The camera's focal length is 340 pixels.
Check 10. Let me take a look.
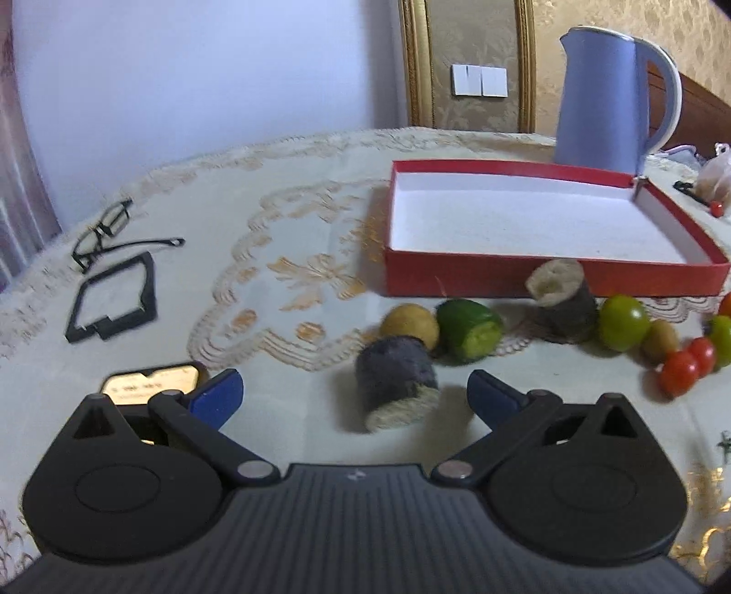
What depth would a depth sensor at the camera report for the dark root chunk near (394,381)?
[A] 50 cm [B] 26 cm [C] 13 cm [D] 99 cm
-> [C]
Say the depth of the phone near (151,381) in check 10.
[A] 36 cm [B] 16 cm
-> [B]
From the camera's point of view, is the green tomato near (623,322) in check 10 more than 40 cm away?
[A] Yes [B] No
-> [B]
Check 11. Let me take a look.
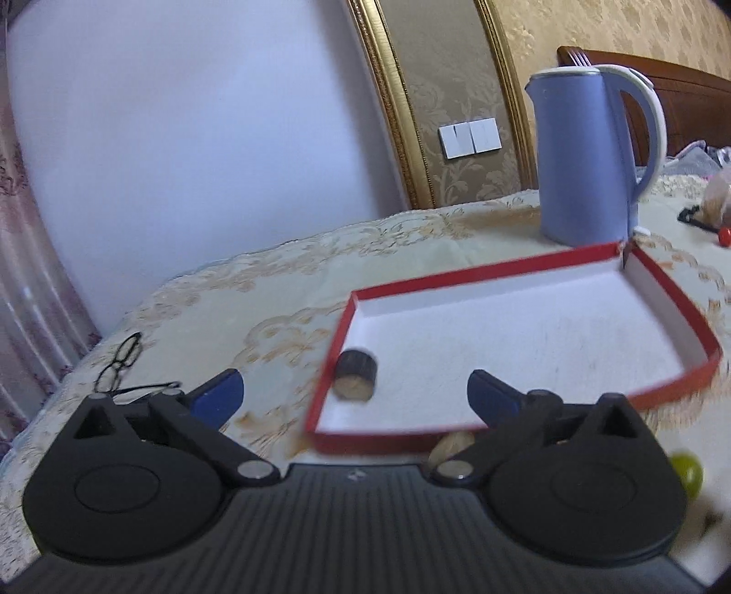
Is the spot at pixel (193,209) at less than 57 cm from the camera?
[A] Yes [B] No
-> [B]
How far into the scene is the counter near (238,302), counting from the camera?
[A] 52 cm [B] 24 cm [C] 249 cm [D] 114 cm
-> [A]
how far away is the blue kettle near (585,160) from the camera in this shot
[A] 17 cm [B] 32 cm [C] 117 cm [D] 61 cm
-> [B]
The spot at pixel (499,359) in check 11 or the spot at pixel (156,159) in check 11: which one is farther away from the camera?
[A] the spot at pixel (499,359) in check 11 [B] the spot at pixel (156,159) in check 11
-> [B]
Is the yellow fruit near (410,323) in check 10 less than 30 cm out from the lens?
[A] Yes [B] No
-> [A]
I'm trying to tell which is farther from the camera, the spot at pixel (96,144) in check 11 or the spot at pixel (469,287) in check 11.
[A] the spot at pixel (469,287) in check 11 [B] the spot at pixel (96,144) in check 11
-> [B]
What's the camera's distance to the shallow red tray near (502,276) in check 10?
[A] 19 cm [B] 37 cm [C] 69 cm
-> [A]
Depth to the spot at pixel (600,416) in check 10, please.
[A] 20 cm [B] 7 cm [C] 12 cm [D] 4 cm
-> [B]
